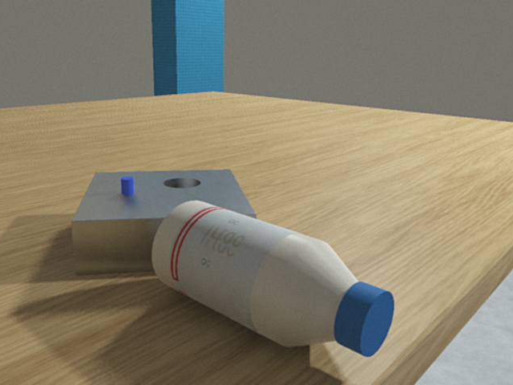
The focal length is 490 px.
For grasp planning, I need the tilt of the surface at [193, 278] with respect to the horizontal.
88°
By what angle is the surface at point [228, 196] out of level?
0°
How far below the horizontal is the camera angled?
17°
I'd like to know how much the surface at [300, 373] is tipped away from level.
0°
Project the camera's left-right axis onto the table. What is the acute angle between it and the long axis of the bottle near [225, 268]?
41°
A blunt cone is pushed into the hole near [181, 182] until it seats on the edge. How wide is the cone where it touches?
3 cm
